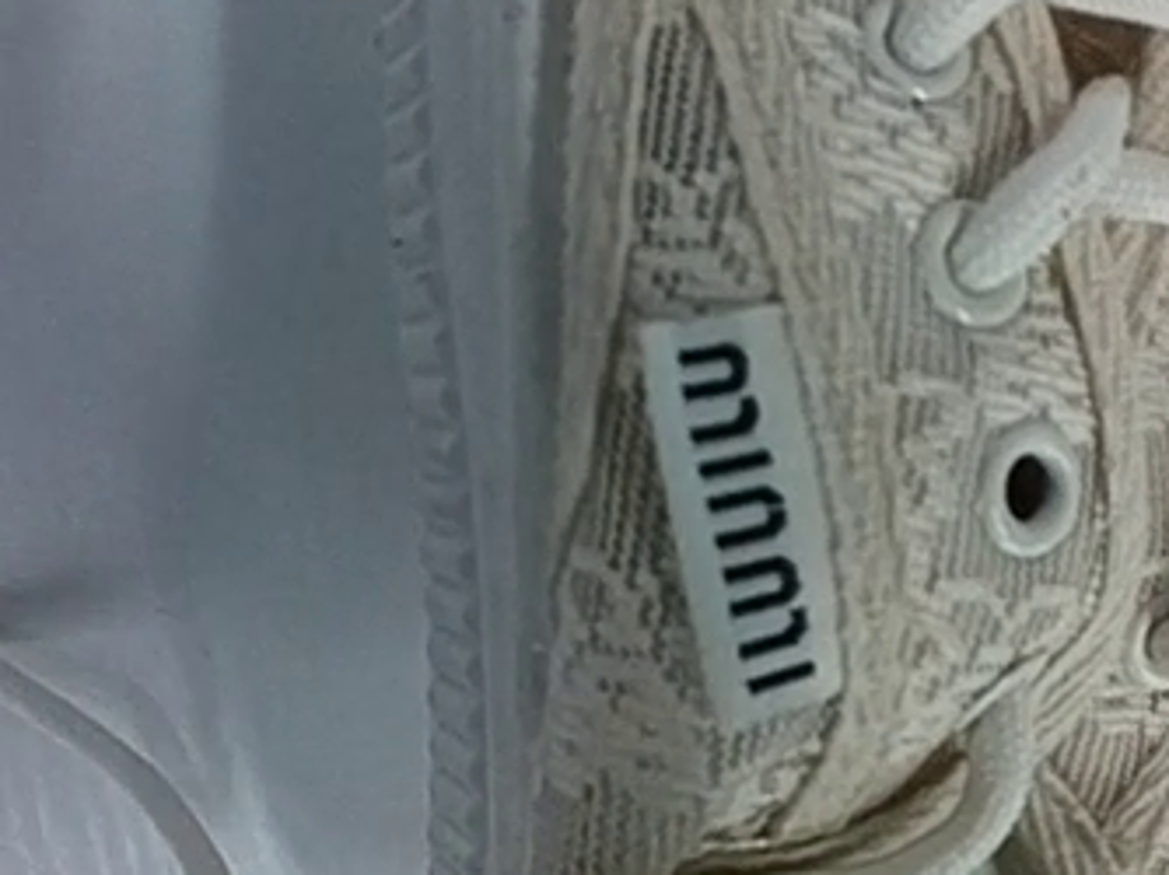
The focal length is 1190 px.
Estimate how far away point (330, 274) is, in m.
0.175
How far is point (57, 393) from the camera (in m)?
0.162
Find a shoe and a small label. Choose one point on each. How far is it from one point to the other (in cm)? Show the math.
Shoe: pixel (894, 152), depth ≈ 7.8 cm
Small label: pixel (729, 428), depth ≈ 7.5 cm
Offset across the image ≈ 2.2 cm
Depth offset = 7.8 - 7.5 = 0.3 cm
Straight-line distance = sqrt(offset across the image^2 + depth offset^2) = sqrt(2.2^2 + 0.3^2) = 2.2 cm
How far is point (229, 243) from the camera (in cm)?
17.1
